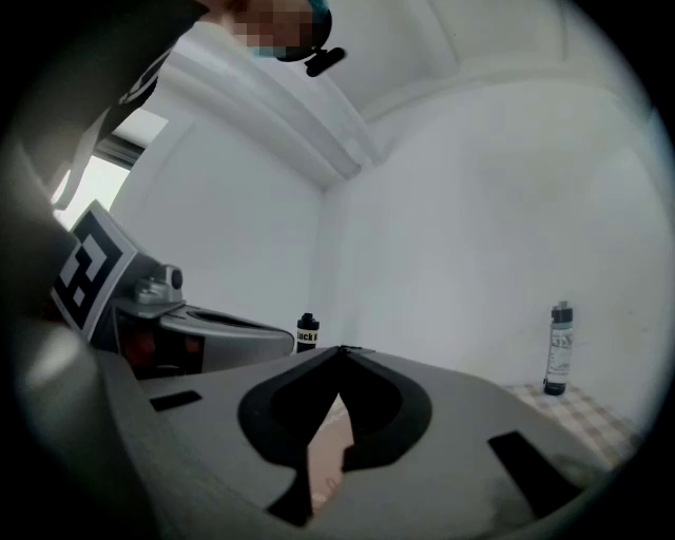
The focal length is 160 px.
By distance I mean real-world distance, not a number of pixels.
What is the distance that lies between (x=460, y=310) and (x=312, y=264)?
2.703ft

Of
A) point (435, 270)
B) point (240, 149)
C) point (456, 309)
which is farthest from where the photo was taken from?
point (240, 149)

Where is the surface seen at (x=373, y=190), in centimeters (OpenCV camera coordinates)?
(20.2, -43.2, 84.1)

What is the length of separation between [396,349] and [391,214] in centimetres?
61.2

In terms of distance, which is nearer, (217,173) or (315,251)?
(217,173)

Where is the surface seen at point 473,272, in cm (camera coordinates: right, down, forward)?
(48.1, 2.3, 46.7)

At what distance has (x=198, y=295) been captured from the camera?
530mm

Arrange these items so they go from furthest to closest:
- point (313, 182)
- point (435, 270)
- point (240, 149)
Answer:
point (313, 182), point (240, 149), point (435, 270)

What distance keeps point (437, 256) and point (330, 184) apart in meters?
0.909

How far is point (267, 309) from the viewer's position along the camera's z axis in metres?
0.754

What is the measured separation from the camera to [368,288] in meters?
0.726

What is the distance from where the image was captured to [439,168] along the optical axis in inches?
24.19

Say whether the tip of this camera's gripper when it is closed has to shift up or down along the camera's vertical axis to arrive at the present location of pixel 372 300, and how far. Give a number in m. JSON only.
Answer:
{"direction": "down", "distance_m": 0.101}

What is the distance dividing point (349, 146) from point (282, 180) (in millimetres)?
494

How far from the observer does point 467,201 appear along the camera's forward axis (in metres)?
0.515

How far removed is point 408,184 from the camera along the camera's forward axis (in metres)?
0.707

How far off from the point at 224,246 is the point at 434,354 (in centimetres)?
97.9

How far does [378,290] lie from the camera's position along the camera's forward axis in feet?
2.272

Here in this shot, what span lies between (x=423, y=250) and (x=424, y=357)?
418mm

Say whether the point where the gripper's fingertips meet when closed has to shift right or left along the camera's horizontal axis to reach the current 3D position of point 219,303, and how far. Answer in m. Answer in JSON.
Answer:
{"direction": "left", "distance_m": 0.514}

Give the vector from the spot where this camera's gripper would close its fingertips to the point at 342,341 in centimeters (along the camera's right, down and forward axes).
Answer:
(2.6, 32.2, 63.9)

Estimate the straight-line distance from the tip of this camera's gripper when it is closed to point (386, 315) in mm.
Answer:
596

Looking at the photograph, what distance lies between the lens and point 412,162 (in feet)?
2.344

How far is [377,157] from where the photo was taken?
84.4 cm

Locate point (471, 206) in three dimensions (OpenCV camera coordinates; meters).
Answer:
(0.534, -0.240, 0.502)

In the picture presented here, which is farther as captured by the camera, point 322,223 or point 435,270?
point 322,223
